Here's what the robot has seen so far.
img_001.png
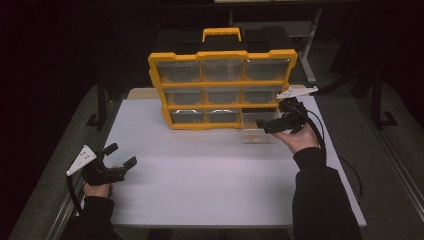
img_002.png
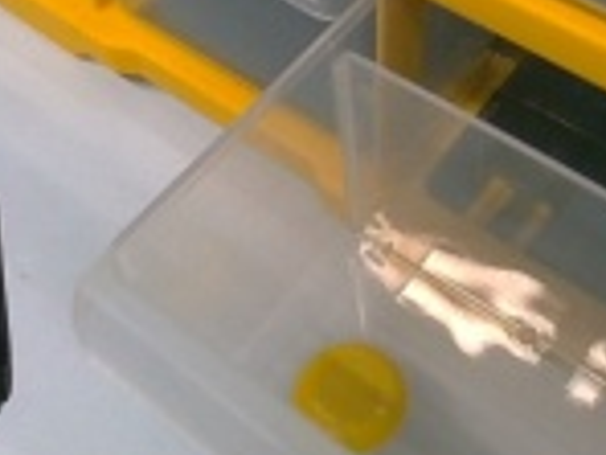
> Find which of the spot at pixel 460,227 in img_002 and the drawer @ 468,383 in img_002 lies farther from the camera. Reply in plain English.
That's the drawer @ 468,383 in img_002.
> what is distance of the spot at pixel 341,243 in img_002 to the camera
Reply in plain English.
I'd say 9.6 in.
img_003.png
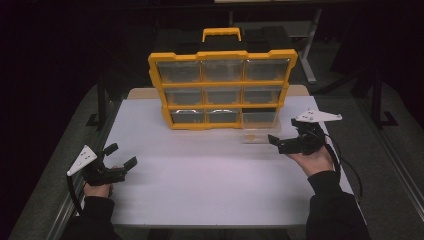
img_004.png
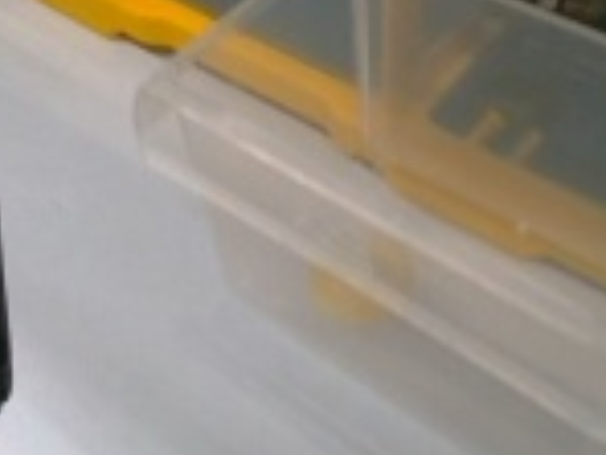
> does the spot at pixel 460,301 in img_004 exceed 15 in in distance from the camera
No
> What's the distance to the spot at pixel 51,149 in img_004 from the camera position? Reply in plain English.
12.6 in, roughly.
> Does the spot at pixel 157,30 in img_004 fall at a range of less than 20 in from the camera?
Yes
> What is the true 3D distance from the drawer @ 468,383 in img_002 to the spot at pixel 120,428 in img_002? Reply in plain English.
My estimate is 3.8 in.
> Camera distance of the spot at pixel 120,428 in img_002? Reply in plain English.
10.0 in from the camera.
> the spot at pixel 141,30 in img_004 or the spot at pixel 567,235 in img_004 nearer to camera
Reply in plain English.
The closer one is the spot at pixel 567,235 in img_004.
